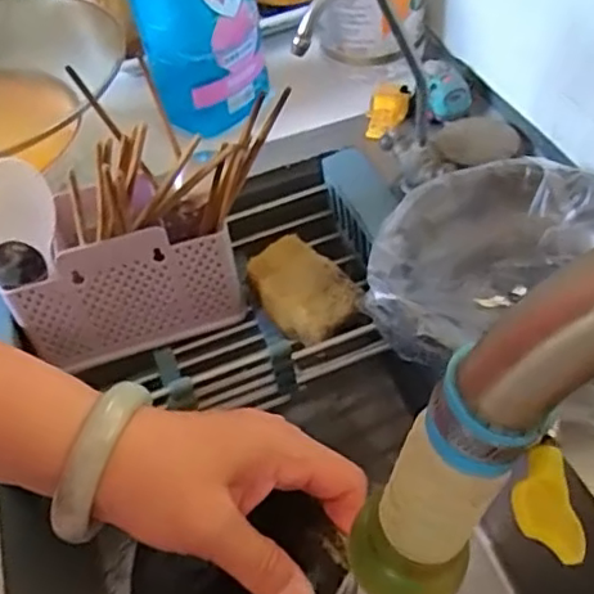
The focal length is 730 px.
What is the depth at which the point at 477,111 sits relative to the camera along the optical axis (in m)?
0.699

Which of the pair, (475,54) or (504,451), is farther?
(475,54)

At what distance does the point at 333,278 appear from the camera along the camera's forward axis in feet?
2.048

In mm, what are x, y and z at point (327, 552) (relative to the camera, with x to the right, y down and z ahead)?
(14, 115, 331)

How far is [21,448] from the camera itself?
1.039 feet

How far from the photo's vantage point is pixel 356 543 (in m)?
0.250

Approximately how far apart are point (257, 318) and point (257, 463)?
1.136 ft

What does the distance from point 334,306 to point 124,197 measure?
19.4cm

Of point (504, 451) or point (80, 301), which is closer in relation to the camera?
point (504, 451)

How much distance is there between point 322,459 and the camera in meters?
0.331

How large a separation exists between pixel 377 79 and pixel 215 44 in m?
0.184

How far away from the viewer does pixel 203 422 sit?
32.5 centimetres

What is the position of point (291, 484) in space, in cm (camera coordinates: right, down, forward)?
(-0.2, 8.3, 32.5)

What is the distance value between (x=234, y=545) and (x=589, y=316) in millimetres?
203

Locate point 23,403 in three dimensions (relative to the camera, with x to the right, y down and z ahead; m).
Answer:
(-0.117, 0.045, 0.318)

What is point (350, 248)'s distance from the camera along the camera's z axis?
0.702m

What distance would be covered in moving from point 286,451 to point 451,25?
603mm

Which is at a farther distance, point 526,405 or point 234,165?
point 234,165

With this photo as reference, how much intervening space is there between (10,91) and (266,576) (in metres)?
0.580

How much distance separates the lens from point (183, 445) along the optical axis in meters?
0.313

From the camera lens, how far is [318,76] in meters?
0.781

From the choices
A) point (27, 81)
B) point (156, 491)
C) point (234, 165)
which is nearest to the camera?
point (156, 491)

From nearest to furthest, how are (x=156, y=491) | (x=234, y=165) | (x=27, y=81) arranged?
(x=156, y=491), (x=234, y=165), (x=27, y=81)
